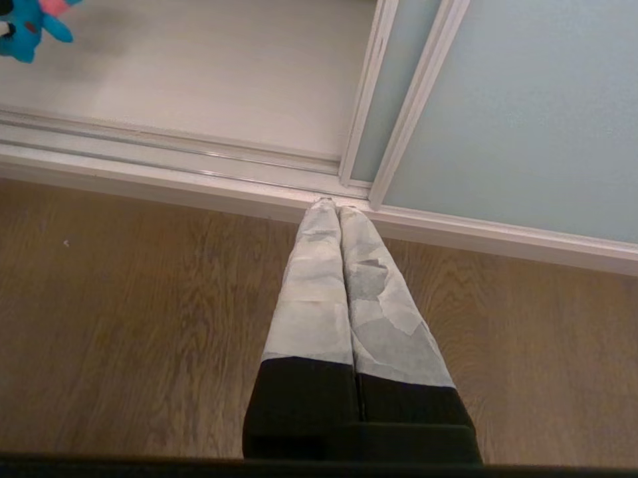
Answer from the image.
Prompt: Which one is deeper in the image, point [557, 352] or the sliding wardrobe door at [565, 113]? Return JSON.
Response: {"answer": "point [557, 352]"}

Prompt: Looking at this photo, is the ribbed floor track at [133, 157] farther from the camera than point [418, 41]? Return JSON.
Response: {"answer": true}

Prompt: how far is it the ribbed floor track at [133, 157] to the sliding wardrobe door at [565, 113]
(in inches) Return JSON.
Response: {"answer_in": 24.4}

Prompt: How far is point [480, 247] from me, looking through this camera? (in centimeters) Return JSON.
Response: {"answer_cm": 75.3}

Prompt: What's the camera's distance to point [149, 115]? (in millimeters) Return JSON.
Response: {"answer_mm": 726}

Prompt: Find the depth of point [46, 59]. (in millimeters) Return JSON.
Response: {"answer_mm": 746}

